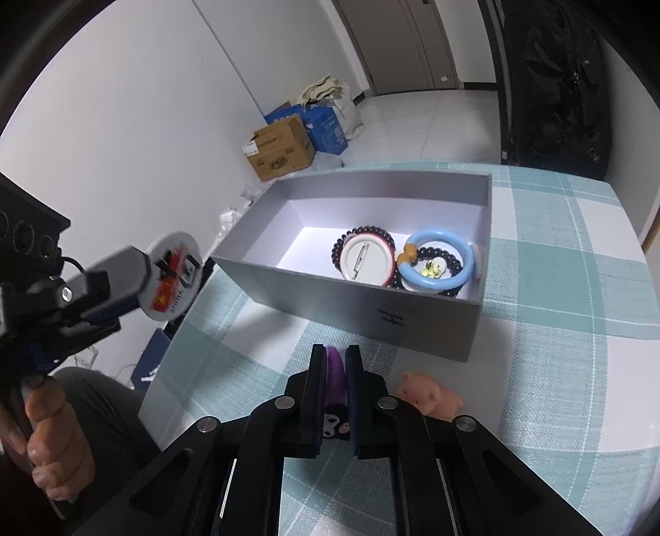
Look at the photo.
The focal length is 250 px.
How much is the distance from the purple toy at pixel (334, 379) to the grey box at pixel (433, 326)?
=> Approx. 0.051 m.
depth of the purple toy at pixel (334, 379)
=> Approx. 0.107 m.
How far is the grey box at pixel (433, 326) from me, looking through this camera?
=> Approx. 0.110 m.
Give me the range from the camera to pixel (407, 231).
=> Approx. 0.196 m.
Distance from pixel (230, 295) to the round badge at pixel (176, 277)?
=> Approx. 0.144 m.
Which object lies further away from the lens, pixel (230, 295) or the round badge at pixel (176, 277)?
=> Pixel (230, 295).
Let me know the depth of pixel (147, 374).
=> Approx. 0.673 m.
